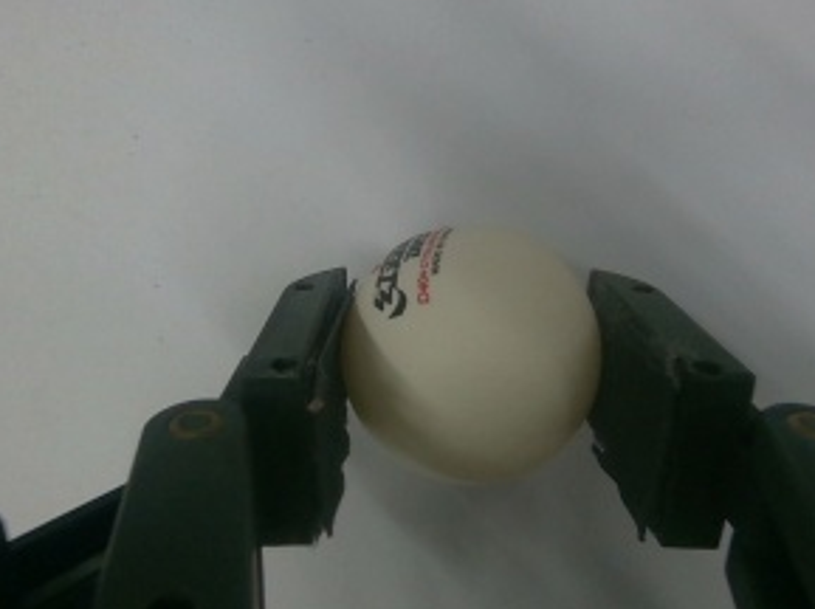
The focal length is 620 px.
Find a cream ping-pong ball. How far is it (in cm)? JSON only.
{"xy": [469, 348], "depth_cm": 6.9}
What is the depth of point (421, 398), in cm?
7.0
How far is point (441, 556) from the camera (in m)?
0.119
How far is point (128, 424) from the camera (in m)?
0.124
